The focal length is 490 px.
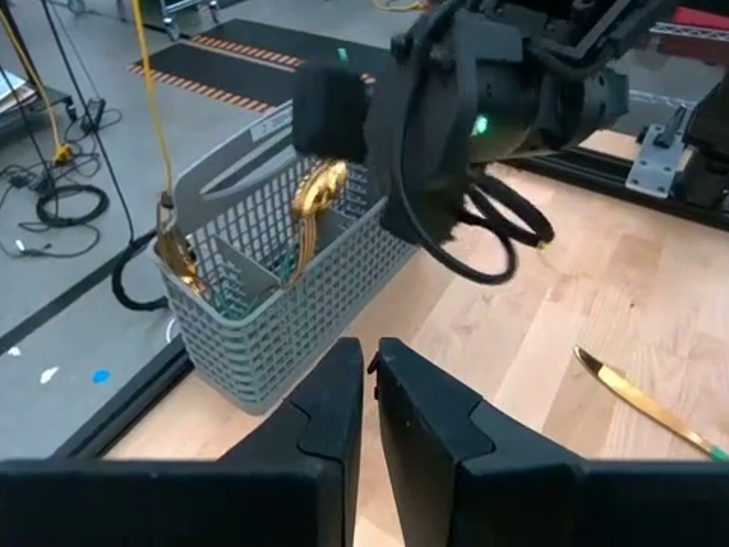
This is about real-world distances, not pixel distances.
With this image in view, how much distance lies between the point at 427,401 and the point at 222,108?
2767 millimetres

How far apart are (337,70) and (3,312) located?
1.756 meters

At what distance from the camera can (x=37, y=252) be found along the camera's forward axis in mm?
1765

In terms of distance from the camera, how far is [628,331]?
1.703ft

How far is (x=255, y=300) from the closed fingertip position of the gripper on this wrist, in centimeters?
30.8

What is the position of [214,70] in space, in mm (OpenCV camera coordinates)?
(-905, -1222, 2902)

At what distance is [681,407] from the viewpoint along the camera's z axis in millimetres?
458

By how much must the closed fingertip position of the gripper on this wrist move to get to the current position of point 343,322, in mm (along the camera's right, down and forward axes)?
(-24, 30, 392)

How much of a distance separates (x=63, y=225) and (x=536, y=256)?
1907 mm

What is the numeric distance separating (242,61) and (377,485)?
3082mm

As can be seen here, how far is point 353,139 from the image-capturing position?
0.314 m

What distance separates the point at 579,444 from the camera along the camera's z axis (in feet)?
1.410

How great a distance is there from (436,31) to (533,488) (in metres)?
0.205

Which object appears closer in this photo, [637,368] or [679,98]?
[637,368]

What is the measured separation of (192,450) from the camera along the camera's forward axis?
0.412 metres

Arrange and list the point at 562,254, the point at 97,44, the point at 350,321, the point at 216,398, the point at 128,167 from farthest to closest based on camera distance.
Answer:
the point at 97,44, the point at 128,167, the point at 562,254, the point at 350,321, the point at 216,398

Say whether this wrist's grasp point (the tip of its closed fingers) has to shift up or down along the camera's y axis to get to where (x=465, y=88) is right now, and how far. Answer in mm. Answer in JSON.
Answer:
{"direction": "up", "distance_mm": 95}

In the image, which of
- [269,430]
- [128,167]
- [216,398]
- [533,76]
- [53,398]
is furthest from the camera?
[128,167]

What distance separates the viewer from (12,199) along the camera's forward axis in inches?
78.34

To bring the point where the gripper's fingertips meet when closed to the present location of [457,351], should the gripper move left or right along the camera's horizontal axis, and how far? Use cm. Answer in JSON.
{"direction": "right", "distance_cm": 8.9}

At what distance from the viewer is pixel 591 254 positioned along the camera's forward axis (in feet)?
1.973

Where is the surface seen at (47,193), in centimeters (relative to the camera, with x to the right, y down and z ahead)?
(-136.9, -34.5, 201.5)

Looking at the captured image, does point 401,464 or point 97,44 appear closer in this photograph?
point 401,464

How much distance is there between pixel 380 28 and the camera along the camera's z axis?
3340 mm

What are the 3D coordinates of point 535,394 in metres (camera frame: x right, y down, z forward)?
(0.156, 0.111, 0.463)

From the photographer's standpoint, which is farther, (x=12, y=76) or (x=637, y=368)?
(x=12, y=76)

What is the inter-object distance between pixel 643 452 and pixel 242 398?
34.1cm
